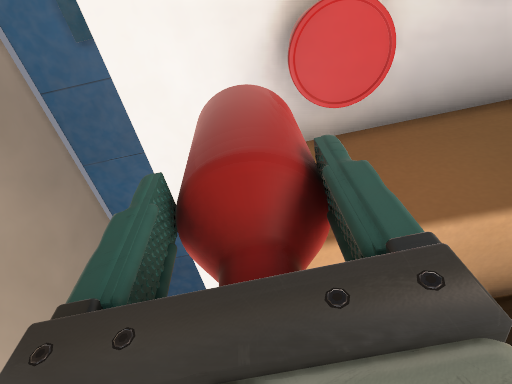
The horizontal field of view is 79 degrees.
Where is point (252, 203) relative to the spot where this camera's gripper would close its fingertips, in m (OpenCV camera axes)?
(0.005, 0.011, -0.034)

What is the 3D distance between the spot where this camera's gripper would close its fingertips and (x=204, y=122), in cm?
5.3

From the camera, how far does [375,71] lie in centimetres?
34.1

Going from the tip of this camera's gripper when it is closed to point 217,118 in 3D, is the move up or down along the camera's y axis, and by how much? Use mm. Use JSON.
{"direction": "up", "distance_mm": 35}

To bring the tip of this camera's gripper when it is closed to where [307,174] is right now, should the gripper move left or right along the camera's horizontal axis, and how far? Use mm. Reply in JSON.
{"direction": "right", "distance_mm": 28}

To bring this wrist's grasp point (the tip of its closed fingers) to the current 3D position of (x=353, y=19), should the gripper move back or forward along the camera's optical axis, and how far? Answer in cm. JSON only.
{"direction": "forward", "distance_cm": 15.9}

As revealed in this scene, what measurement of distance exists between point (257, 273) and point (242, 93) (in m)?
0.131

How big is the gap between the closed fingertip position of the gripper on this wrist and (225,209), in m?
0.035

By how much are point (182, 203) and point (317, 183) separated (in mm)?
59

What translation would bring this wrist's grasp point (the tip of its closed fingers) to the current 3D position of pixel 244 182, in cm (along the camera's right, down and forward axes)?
(0.2, 0.3, -3.1)

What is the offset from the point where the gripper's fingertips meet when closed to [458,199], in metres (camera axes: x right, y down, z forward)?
(0.199, 0.013, 0.141)

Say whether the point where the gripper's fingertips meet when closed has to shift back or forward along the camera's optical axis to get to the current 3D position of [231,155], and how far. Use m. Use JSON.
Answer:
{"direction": "back", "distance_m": 0.024}

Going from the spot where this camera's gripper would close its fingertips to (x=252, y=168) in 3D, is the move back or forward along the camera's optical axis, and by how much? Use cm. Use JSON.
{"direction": "back", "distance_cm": 2.9}

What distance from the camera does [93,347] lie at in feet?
0.203

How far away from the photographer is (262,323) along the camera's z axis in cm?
5.8

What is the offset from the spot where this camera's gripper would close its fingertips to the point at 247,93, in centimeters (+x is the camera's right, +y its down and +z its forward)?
(0.1, -5.7, 4.4)

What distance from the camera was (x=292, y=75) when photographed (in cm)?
33.7

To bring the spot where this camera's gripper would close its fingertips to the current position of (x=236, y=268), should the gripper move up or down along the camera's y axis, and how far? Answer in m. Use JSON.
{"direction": "down", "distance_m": 0.033}

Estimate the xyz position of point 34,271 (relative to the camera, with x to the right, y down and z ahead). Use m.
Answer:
(-0.692, 0.249, 0.968)

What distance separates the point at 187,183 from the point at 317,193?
5.7 centimetres
